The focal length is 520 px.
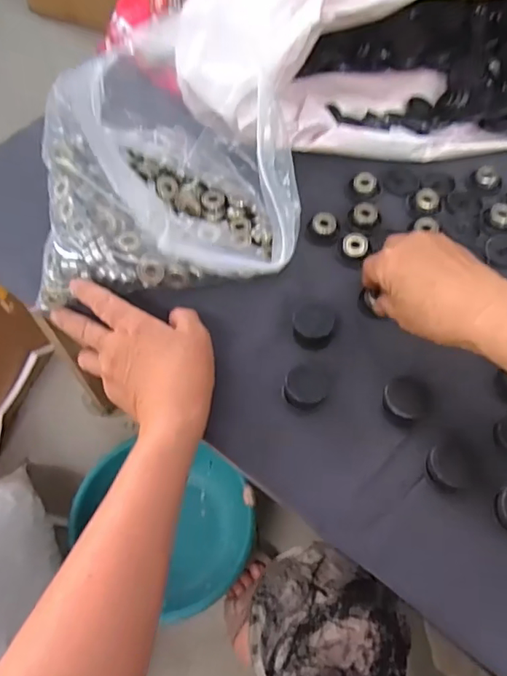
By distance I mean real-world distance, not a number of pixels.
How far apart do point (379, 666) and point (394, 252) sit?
11.33 inches

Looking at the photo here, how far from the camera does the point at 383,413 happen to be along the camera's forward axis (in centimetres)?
39.5

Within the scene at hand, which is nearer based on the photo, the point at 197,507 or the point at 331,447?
the point at 331,447

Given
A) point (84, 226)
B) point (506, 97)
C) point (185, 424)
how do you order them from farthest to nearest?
point (506, 97), point (84, 226), point (185, 424)

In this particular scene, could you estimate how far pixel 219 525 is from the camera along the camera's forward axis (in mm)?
808

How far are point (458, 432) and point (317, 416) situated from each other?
10.2 centimetres

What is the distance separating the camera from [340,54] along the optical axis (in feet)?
1.964

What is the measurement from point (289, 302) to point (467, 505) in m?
0.204

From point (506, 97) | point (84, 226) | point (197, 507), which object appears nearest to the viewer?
point (84, 226)

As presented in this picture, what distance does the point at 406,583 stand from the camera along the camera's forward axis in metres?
0.348

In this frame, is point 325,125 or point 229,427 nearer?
point 229,427

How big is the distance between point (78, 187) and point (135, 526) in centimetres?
29.4

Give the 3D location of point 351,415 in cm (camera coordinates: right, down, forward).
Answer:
(7.4, 5.8, 39.3)

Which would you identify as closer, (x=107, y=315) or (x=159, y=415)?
(x=159, y=415)

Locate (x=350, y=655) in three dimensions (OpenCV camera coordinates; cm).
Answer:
(6.7, 21.9, 36.1)

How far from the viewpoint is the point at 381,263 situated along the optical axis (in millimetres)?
370

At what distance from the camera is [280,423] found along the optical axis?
0.385 metres

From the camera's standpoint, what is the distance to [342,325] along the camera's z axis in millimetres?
431

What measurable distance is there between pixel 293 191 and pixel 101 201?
16.8 cm

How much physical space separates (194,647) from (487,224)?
0.673 m

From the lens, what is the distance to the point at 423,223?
1.557 ft

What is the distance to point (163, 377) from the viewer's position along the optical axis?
1.205 ft

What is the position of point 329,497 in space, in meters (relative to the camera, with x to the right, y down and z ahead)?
(0.053, 0.112, 0.367)
